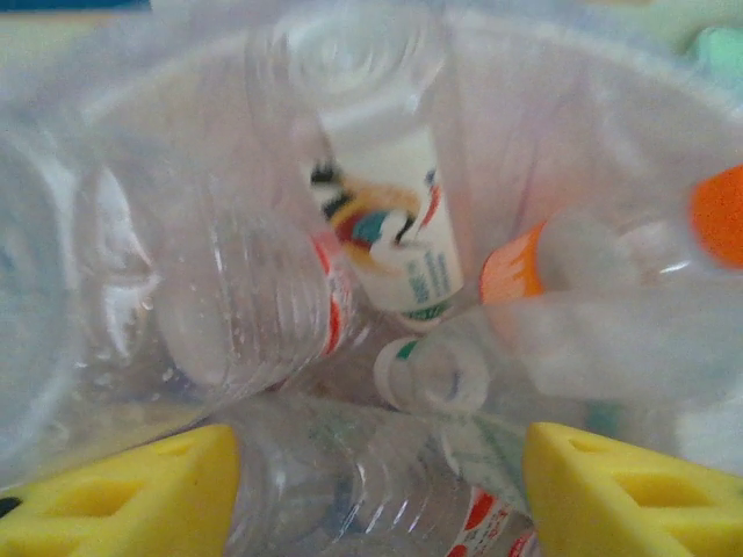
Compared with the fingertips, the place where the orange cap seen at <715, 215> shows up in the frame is higher.
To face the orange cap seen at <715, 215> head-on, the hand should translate 10.1 centimetres to the right and 3.0 centimetres up.
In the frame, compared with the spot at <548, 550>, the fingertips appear higher.
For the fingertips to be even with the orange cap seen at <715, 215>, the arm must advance 6.2 centimetres.
